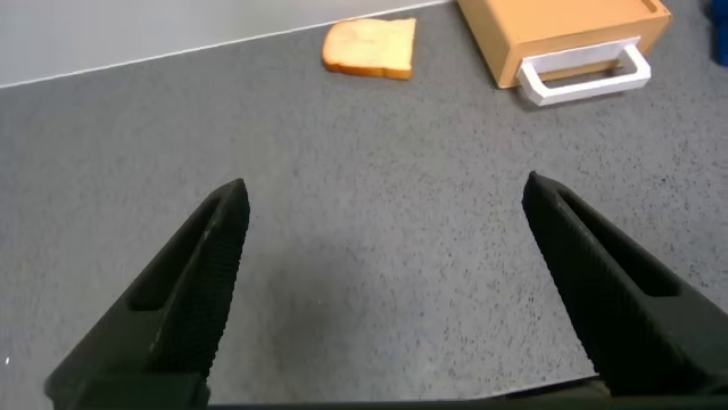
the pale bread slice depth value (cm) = 52.8
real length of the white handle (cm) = 15.1
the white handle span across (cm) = 6.4
